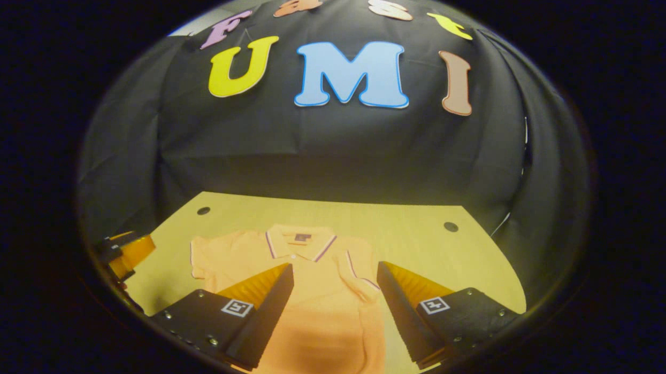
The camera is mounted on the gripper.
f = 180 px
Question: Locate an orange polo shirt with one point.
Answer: 318,316

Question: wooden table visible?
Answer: yes

